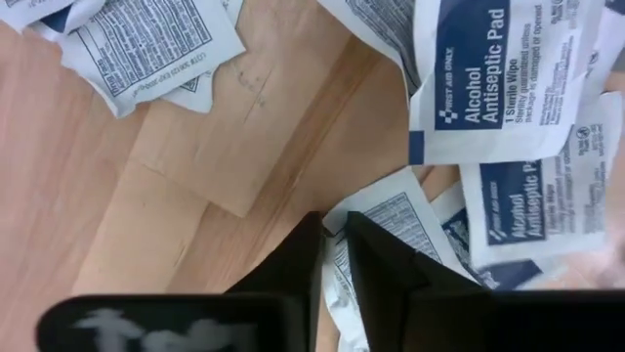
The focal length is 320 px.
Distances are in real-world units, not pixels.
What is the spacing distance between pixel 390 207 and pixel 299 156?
3.5 cm

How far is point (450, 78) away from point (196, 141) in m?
0.08

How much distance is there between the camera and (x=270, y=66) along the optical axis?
97 mm

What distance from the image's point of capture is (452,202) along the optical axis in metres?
0.11

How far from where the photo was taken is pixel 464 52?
8.7 centimetres

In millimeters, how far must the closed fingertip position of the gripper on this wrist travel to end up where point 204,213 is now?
48

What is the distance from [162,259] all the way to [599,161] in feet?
0.50

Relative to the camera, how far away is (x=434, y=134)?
9.2 centimetres

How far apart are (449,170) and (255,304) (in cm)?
8.9

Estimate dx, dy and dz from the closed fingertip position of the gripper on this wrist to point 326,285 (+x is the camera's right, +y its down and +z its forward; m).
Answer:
(-0.004, 0.022, 0.008)

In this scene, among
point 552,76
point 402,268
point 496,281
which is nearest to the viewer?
point 402,268

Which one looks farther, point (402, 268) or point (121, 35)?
point (121, 35)

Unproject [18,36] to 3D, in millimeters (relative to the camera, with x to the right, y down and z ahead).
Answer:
(-88, -42, 95)

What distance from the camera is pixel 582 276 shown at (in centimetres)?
11.6

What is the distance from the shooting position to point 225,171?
0.11 metres

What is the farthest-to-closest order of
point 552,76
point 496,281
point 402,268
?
1. point 496,281
2. point 552,76
3. point 402,268

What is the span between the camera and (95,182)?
0.357 ft

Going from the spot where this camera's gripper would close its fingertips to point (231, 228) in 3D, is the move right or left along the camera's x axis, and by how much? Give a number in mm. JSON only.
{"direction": "left", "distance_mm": 38}

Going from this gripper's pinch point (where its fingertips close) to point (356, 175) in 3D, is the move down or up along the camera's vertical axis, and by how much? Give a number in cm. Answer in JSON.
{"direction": "up", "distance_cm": 1.9}

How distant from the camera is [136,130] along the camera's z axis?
10.3 centimetres

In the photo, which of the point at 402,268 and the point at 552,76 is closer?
the point at 402,268

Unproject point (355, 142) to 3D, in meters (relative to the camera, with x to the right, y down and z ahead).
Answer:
(0.015, -0.011, 0.103)

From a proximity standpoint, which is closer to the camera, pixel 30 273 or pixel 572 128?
pixel 572 128

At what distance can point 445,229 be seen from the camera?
10.9cm

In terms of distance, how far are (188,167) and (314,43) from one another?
0.187 ft

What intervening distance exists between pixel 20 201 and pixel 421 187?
140mm

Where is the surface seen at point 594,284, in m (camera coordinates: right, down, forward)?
(0.105, 0.040, 0.117)
